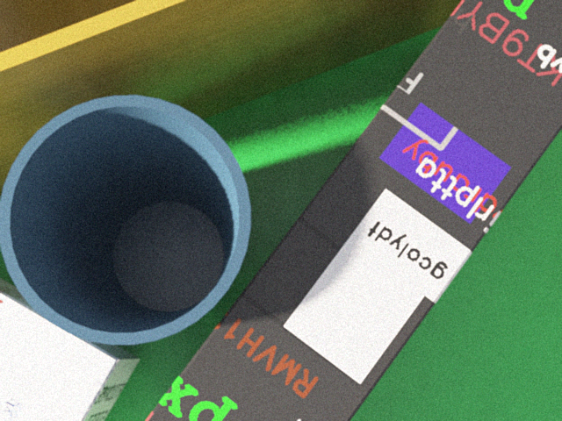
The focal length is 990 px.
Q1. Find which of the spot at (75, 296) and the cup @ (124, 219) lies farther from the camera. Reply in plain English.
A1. Looks like the cup @ (124, 219).

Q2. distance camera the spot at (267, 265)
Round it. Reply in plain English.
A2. 0.27 m.

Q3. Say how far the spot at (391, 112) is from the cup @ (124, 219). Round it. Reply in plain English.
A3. roughly 0.12 m

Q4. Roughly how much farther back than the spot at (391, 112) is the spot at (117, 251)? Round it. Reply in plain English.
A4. Close to 0.08 m.

